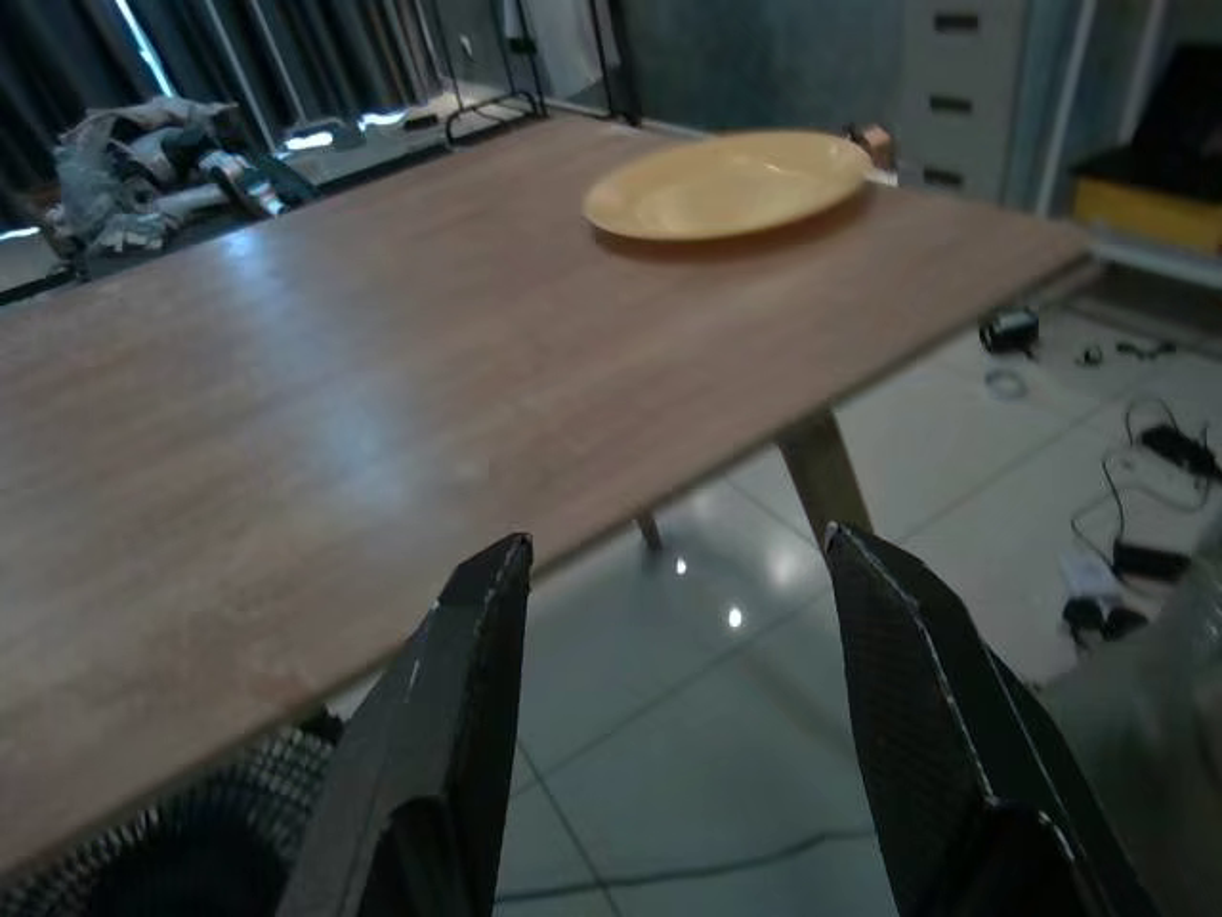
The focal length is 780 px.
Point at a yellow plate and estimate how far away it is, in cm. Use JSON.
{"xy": [749, 167], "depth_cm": 60.0}
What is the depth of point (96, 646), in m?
0.329
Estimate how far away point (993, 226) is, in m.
0.477
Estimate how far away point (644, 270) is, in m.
0.514
